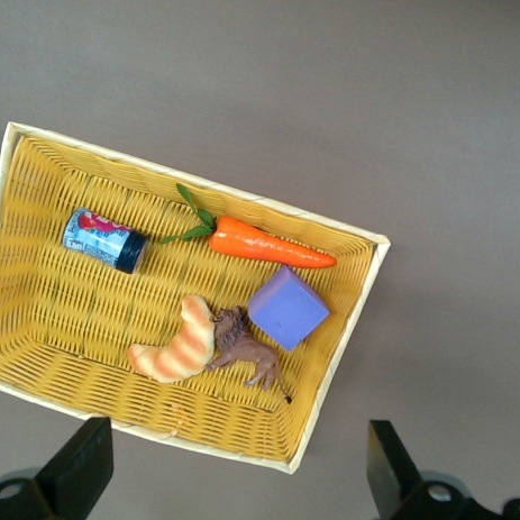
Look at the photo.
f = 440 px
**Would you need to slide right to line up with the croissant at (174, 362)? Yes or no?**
no

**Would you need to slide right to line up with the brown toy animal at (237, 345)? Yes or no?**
no

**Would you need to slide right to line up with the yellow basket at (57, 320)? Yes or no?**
no

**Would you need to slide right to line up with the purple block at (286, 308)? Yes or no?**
yes

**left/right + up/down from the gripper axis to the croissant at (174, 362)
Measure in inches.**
left: 3.9 in; down: 3.2 in

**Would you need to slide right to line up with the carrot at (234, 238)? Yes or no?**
no

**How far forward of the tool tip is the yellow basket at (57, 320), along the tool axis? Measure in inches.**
around 14.0 in

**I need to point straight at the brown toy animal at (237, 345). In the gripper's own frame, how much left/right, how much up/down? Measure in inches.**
left: 1.1 in; down: 2.5 in

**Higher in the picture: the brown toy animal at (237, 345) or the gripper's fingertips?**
the brown toy animal at (237, 345)

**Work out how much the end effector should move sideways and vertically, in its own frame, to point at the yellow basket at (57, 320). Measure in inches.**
left: 9.6 in; down: 1.6 in

